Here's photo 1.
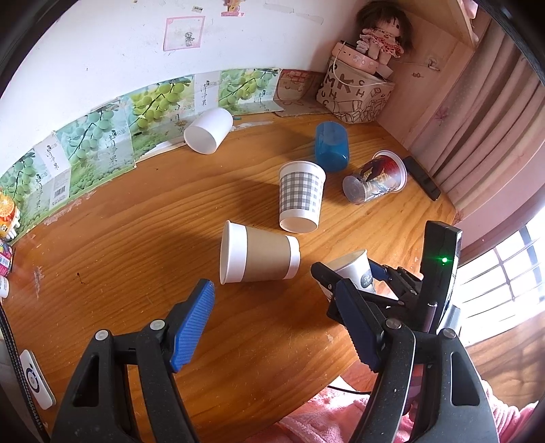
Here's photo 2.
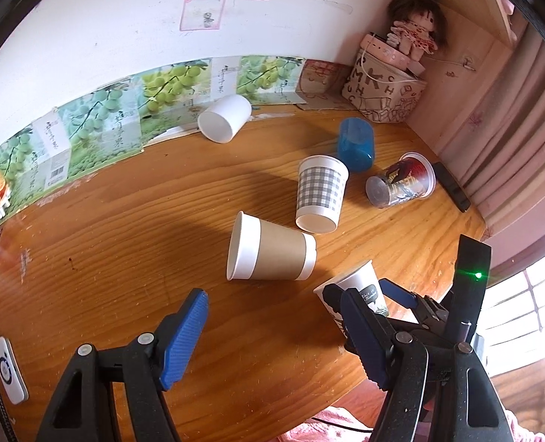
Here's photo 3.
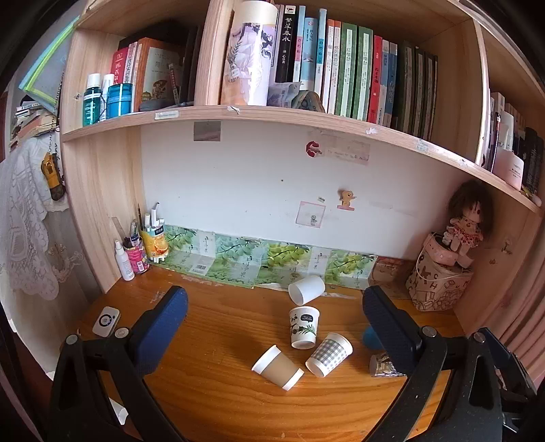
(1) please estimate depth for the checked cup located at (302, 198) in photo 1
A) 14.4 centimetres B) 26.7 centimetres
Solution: B)
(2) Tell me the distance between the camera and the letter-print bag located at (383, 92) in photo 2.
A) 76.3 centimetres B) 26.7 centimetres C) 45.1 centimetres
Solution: C)
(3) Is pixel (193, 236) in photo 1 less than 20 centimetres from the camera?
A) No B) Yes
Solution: A)
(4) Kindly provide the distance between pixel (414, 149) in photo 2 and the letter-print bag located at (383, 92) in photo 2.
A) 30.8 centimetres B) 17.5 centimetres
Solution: B)
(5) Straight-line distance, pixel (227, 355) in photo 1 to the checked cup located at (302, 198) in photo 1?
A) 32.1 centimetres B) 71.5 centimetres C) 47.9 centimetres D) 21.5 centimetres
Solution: D)
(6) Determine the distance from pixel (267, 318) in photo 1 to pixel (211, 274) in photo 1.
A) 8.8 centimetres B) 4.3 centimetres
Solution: A)
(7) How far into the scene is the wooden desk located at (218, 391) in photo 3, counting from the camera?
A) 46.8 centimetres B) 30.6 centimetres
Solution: B)
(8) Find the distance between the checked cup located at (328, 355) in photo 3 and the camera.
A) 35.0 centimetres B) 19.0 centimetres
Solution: A)
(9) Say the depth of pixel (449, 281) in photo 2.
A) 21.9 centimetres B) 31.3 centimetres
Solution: B)
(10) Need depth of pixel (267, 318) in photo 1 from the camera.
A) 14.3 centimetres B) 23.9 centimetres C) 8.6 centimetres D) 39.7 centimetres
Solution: B)
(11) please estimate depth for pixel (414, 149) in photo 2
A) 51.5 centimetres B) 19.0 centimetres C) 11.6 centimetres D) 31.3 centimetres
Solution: A)
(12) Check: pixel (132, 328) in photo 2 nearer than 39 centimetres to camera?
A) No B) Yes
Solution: B)
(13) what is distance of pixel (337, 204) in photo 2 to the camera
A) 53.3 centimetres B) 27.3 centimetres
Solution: B)
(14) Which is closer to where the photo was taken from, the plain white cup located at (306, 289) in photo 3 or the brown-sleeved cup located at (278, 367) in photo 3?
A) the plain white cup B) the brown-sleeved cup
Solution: B)
